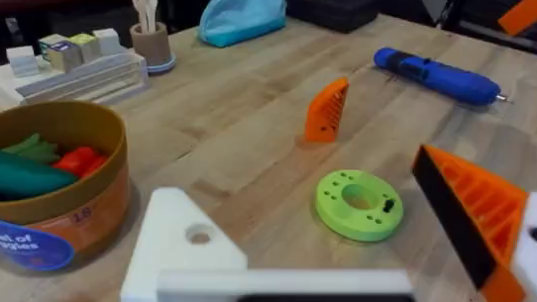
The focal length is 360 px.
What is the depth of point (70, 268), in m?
0.317
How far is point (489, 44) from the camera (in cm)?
79.9
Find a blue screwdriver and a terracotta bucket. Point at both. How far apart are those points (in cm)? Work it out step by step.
Blue screwdriver: at (436, 74), depth ~ 59.0 cm
Terracotta bucket: at (40, 225), depth ~ 26.6 cm
Difference in the image plane ~ 49.6 cm
Depth difference = 59.0 - 26.6 = 32.4 cm
Distance = sqrt(difference in the image plane**2 + depth difference**2) = sqrt(49.6**2 + 32.4**2) = 59.2 cm
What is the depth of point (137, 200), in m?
0.384
